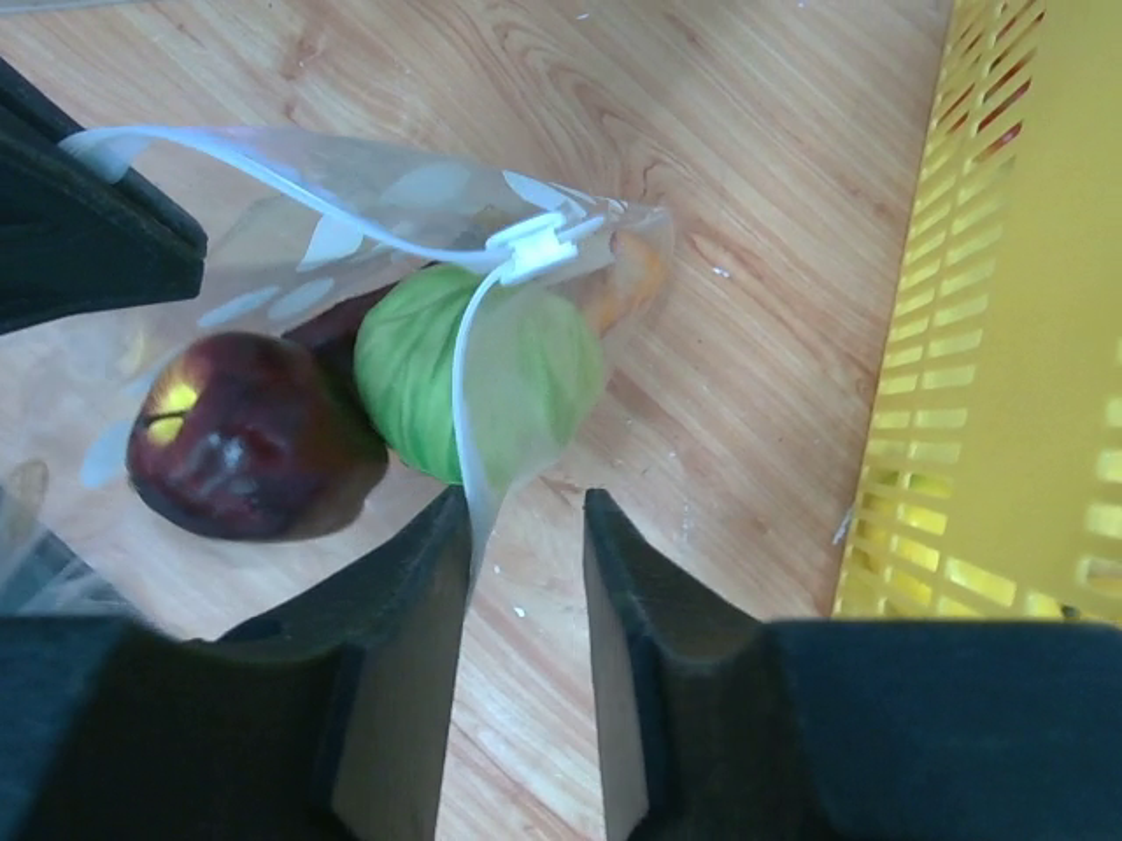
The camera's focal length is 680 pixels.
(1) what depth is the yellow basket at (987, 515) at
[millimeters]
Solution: about 241 millimeters
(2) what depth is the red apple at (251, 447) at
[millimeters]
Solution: about 216 millimeters
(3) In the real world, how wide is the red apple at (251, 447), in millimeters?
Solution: about 80 millimeters
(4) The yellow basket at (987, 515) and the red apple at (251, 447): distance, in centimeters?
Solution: about 25.4 centimeters
